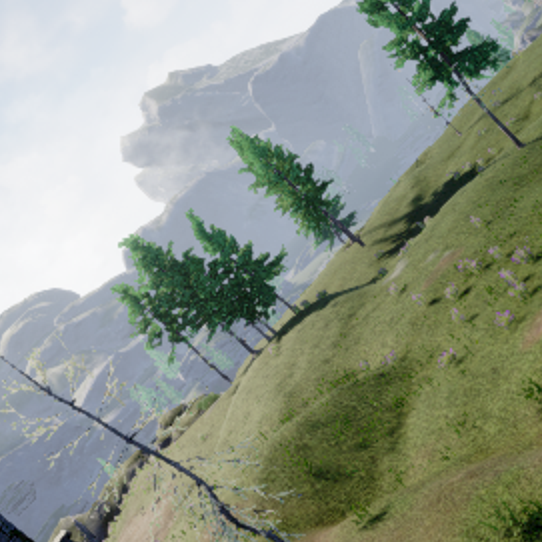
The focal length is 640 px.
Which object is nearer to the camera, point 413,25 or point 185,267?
point 413,25

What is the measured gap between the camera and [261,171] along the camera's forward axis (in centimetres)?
4684

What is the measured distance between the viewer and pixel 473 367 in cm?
1966

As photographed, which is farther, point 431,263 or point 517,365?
point 431,263

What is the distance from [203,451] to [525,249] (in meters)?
28.9

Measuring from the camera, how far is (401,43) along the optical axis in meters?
32.0

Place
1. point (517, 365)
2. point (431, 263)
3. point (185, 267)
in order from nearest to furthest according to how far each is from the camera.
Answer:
point (517, 365) → point (431, 263) → point (185, 267)

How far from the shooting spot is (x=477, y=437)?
17053 mm

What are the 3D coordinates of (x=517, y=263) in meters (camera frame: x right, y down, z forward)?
(8.74, -0.45, 22.66)

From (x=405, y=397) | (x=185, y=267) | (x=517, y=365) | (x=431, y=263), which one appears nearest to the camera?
(x=517, y=365)

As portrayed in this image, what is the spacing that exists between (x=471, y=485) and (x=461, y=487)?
286 mm

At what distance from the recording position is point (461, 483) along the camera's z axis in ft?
48.4

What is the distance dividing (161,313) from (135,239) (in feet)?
20.9

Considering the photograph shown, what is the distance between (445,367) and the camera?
20673 mm

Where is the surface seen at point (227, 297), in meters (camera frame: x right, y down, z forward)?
(-2.99, 1.44, 45.48)

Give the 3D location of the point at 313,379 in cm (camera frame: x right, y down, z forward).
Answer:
(206, 486, 3152)

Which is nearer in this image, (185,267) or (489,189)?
(489,189)

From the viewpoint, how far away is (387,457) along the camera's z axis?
2020 cm

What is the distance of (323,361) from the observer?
106 feet

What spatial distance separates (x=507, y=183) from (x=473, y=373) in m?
14.8

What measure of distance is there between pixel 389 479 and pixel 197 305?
3401cm

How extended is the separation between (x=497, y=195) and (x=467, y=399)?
49.0ft

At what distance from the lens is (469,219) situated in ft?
101
